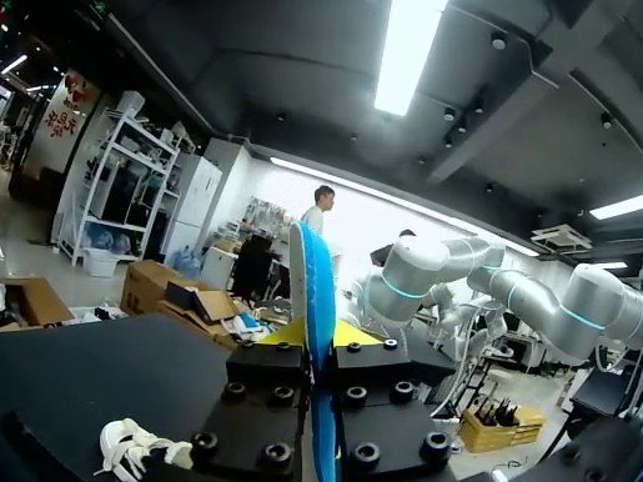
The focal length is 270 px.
> Is the camera closer to the surface at (256, 115) than to the surface at (186, 239)?
no
> Is the camera closer to the surface at (506, 354) than to the surface at (187, 249)?
yes
> Is the camera closer to the surface at (330, 74) than to the surface at (275, 388)?
no
> Can you measure the surface at (187, 249) to the surface at (256, 115) (metres)? Tell me briefly.
About 2.93 m, straight-line.
> How far is the surface at (274, 55) from me, looking through this camera (metres)? Tell me briefly.
2.89 m from the camera.
